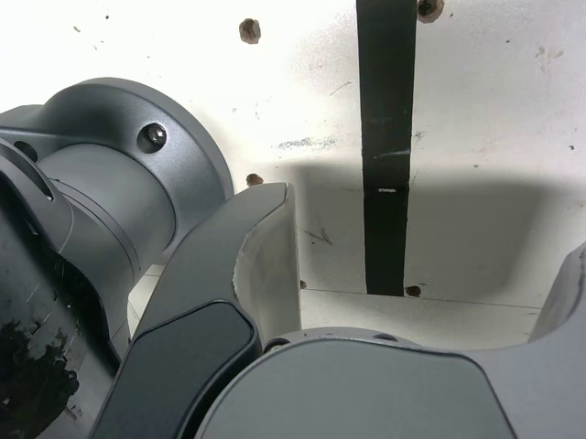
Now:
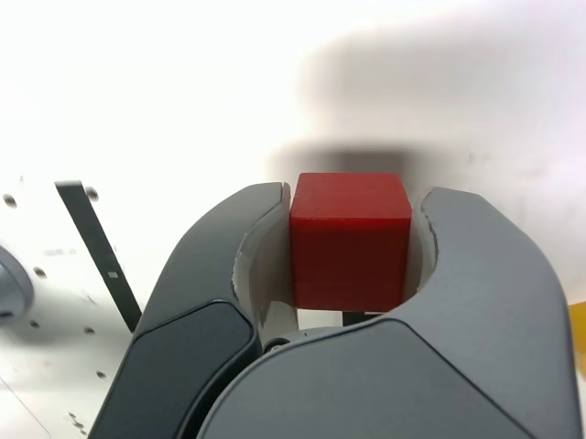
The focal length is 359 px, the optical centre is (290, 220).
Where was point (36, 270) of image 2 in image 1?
[250, 178]
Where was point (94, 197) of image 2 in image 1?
[428, 12]
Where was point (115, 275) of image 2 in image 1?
[391, 191]
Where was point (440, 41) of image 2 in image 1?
out of view
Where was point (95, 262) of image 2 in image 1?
[364, 165]
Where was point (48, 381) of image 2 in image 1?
hidden
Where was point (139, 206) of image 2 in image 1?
[529, 32]
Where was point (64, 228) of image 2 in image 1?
[334, 91]
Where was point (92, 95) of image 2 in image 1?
out of view
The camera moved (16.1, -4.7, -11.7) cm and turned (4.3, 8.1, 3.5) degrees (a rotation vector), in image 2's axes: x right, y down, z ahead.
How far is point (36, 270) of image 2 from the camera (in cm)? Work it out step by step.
In image 1: (250, 178)
Lens distortion: small
Corrected for the turn = (250, 178) rotated by (-4.3, -8.1, -3.5) degrees = (196, 209)
Disparity in x = 196 − 36 = 160 px
Pixels from centre = 196 − 290 = -94 px
Depth = (focal length × move right − pixels from centre × move ahead) / disparity = (359 × 16.1 − (-94) × (-11.7)) / 160 = (5779.9 − 1099.8) / 160 = 4680.1 / 160 = 29.3 cm
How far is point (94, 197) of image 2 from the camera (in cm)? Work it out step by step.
In image 1: (428, 12)
Lens distortion: small
Corrected for the turn = (428, 12) rotated by (-4.3, -8.1, -3.5) degrees = (357, 48)
Disparity in x = 357 − 94 = 263 px
Pixels from centre = 357 − 290 = 67 px
Depth = (focal length × move right − pixels from centre × move ahead) / disparity = (359 × 16.1 − 67 × (-11.7)) / 263 = (5779.9 − (-783.9)) / 263 = 6563.8 / 263 = 25.0 cm
